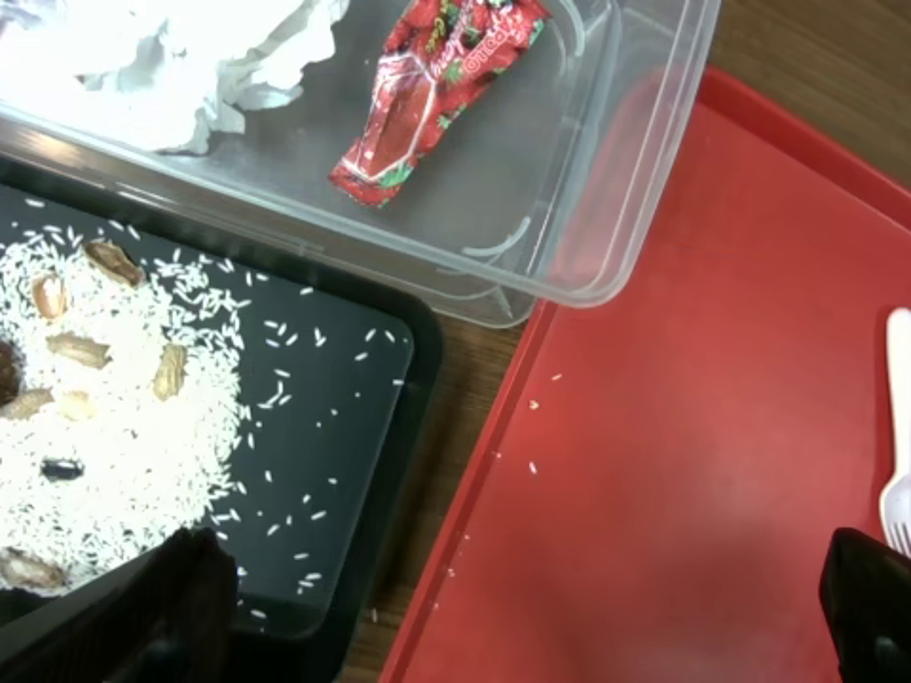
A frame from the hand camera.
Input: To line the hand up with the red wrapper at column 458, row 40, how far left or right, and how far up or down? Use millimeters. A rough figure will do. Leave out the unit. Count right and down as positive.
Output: (-33, -73)
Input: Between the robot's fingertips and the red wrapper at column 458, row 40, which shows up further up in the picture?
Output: the red wrapper at column 458, row 40
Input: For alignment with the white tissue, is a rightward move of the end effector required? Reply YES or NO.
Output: NO
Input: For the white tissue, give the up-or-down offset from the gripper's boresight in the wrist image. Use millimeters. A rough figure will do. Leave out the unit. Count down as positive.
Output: -62
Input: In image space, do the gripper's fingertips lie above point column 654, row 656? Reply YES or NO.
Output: YES
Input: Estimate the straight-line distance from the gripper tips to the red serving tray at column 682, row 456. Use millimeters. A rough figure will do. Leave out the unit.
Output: 268
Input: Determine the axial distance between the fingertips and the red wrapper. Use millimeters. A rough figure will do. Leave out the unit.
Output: 253
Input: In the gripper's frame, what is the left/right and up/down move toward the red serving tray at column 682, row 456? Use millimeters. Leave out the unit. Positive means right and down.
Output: (86, 137)
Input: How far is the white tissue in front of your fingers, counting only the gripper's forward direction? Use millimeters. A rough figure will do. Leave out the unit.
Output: 204
